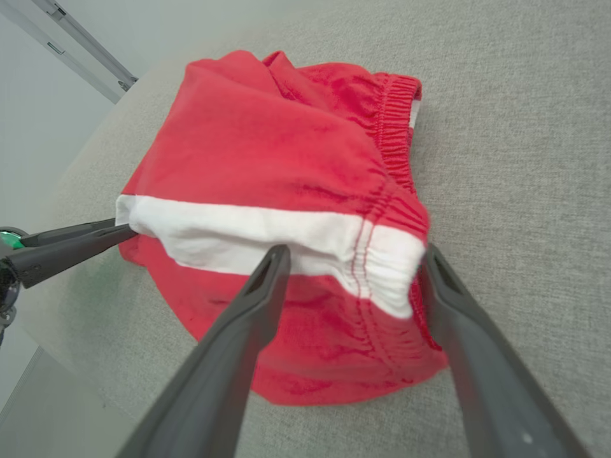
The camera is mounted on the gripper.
Q1. Say which is more distant from the camera: point (x=50, y=36) or point (x=208, y=100).
A1. Point (x=50, y=36)

Q2. Determine whether point (x=554, y=37) or point (x=288, y=165) is closer to the camera.
A2. Point (x=288, y=165)

Q3. Who is nearer to the camera, point (x=283, y=79) or point (x=70, y=261)?
A3. Point (x=283, y=79)

Q4. the depth at point (x=475, y=86)? (Unit: m)
A4. 0.184 m

Q5. How far is it from point (x=70, y=261) over to point (x=288, y=165)? (Unit: m)
A5. 0.219 m

Q6. How far is point (x=208, y=100) to point (x=50, y=36)? (Unit: m)
A6. 1.147 m

